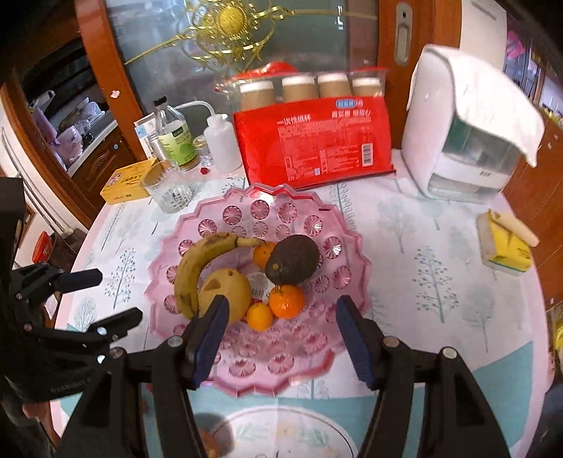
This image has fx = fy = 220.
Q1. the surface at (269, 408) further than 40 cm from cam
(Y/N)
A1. N.

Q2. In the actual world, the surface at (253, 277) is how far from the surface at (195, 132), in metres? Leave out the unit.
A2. 0.386

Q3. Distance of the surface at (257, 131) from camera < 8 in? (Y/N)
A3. N.

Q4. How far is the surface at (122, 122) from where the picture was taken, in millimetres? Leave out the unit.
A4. 434

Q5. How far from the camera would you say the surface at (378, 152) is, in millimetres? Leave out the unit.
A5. 345

